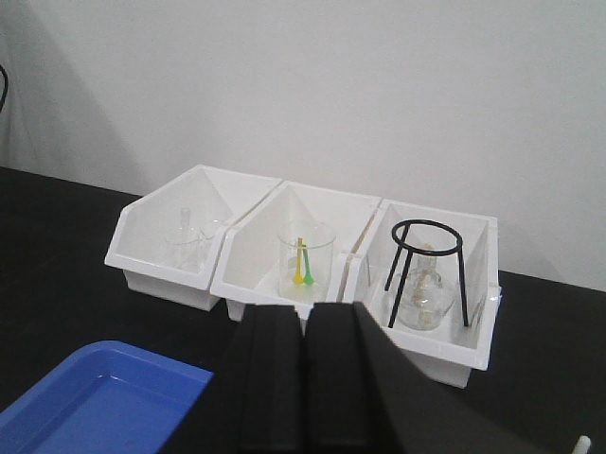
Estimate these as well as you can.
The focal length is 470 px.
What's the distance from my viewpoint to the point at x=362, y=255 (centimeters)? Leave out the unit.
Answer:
53.9
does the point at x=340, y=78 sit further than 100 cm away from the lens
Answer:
no
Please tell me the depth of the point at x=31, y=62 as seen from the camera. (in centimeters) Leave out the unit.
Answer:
91.4
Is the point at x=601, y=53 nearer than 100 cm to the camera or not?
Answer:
yes
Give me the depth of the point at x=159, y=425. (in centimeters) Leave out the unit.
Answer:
46.0
